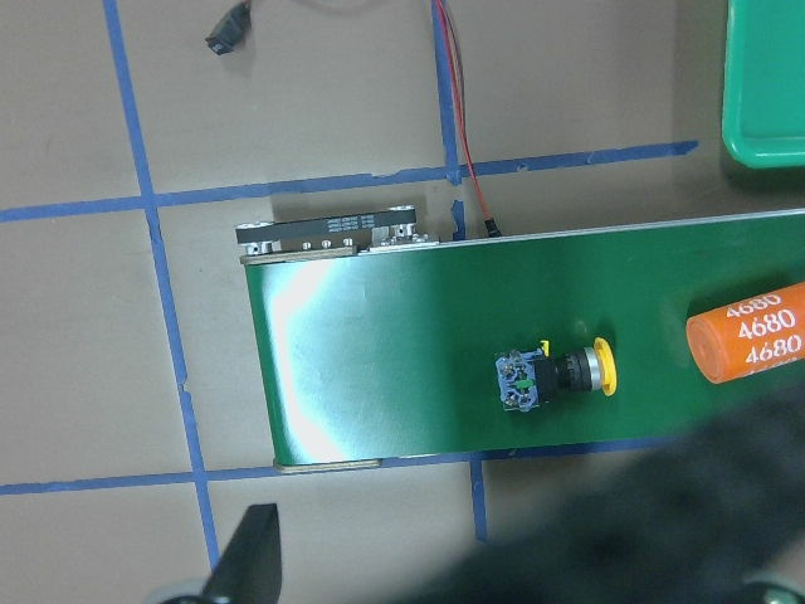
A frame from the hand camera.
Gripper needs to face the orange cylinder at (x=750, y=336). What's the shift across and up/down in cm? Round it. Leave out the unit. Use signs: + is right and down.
(20, -1)
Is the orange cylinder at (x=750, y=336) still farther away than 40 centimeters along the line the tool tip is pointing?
No
